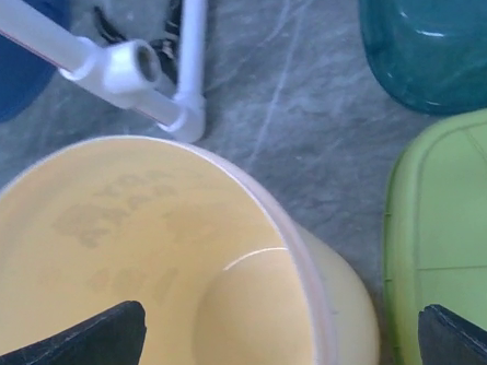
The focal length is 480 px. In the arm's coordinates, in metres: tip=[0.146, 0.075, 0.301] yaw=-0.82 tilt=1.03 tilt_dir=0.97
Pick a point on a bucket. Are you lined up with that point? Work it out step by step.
Bucket: at (134, 219)
Where the gripper would land if lowered straight down: (395, 312)
Offset right in the picture ≈ -0.159 m
Offset up in the picture ≈ 0.063 m
Picture right, in the arm's axes = (cos(yaw), sin(yaw)) = (cos(-0.82), sin(-0.82)) = (0.682, -0.731)
Picture up, in the arm's axes = (-sin(yaw), cos(yaw)) = (0.731, 0.682)
Move = offset right × picture right + offset up × picture up = -0.159 × (0.682, -0.731) + 0.063 × (0.731, 0.682) = (-0.062, 0.159) m
Target = tip + move = (0.146, 0.075) + (-0.062, 0.159) = (0.084, 0.234) m
Distance to move = √((-0.062)² + 0.159²) = 0.171 m
Lined up (within 0.02 m)? 0.171 ≥ 0.02, so no
